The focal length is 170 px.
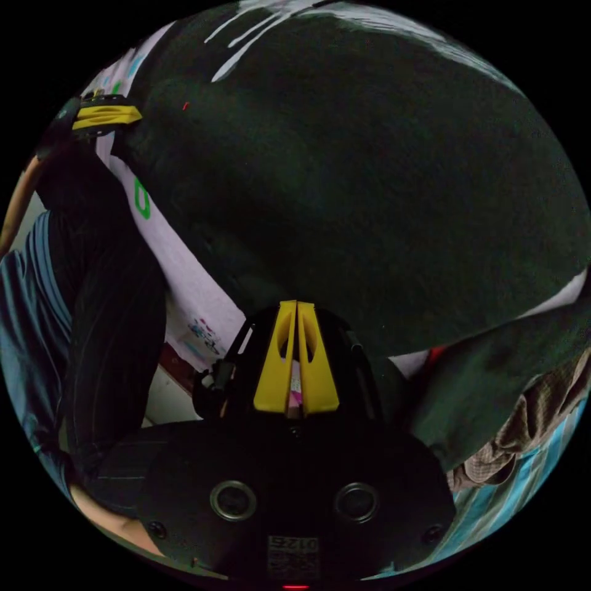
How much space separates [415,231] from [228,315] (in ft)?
0.872

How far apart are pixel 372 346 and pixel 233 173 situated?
19.2 centimetres

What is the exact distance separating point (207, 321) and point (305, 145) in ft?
1.138

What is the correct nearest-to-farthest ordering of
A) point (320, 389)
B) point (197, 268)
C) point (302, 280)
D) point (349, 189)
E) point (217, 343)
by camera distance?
1. point (320, 389)
2. point (349, 189)
3. point (302, 280)
4. point (197, 268)
5. point (217, 343)

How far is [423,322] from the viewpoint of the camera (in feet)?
0.363

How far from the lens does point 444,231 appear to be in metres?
0.073

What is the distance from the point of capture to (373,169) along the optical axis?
2.91 inches

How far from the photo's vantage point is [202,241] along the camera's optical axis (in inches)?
6.75

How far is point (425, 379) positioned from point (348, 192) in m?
0.185

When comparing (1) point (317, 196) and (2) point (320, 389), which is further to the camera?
(1) point (317, 196)

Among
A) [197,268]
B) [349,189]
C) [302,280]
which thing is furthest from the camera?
[197,268]

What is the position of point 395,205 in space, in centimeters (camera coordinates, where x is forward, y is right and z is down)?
(8.0, 5.6, -5.4)

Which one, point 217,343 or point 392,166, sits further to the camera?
point 217,343

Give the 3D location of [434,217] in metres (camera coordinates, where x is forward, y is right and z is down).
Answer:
(0.072, 0.077, -0.047)

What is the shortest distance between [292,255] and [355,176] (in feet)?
0.238

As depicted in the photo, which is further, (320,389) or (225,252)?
(225,252)

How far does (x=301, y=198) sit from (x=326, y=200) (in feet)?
0.057

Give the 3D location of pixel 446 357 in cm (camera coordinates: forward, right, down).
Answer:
(11.8, 13.8, 5.3)

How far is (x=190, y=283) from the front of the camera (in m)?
0.270

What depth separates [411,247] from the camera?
0.089m

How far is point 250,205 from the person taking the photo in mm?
121

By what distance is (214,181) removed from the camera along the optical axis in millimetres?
120

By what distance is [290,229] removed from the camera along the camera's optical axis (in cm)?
12.0
